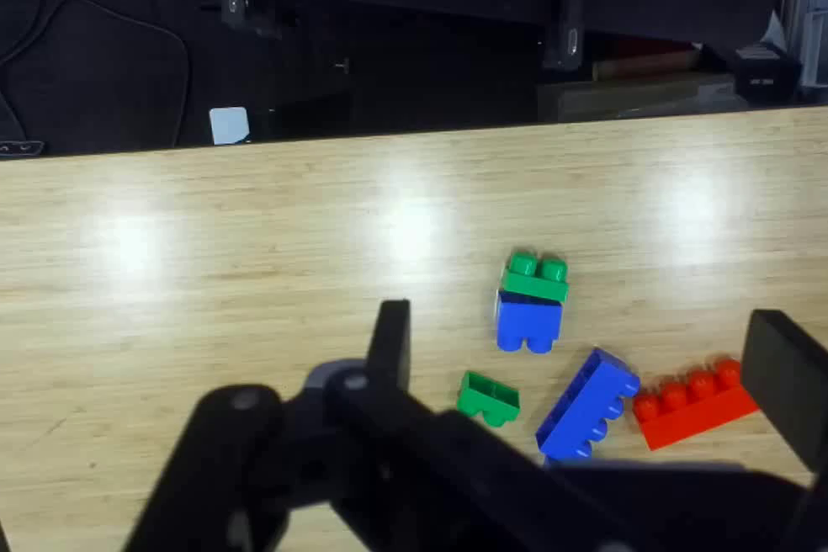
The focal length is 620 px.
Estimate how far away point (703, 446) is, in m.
0.72
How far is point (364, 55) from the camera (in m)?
1.37
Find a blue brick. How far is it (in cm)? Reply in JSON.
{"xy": [607, 382], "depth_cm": 64.7}
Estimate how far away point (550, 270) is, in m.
0.61
